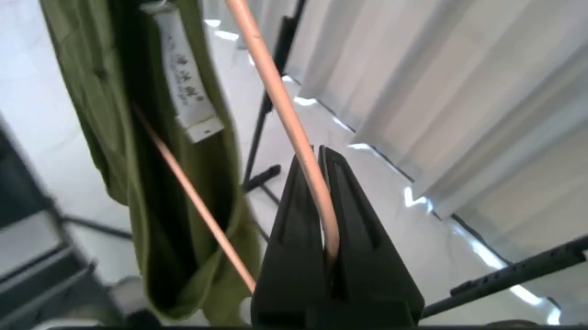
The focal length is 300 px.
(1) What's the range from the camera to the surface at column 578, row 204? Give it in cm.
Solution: 103.5 centimeters
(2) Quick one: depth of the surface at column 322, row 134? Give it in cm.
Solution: 159.6 centimeters
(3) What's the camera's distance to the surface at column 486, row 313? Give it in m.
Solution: 1.214 meters
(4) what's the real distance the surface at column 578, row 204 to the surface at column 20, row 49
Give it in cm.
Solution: 242.3 centimeters
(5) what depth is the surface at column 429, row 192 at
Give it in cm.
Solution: 140.4 centimeters
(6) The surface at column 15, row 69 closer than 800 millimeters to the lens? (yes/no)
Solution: no
